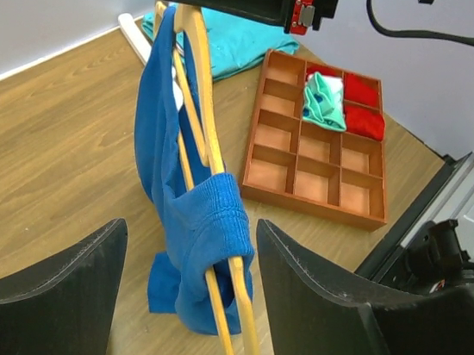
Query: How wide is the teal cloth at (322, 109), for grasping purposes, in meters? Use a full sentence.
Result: To fit around the teal cloth at (322, 109), the fingers should spread 0.07 m.
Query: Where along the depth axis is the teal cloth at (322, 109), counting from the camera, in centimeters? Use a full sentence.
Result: The teal cloth at (322, 109) has a depth from the camera of 64 cm.
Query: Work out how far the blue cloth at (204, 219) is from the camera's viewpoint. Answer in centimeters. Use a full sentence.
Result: The blue cloth at (204, 219) has a depth from the camera of 19 cm.
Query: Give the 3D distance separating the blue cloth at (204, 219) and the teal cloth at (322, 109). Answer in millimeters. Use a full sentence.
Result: The segment joining the blue cloth at (204, 219) and the teal cloth at (322, 109) has a length of 530 mm.
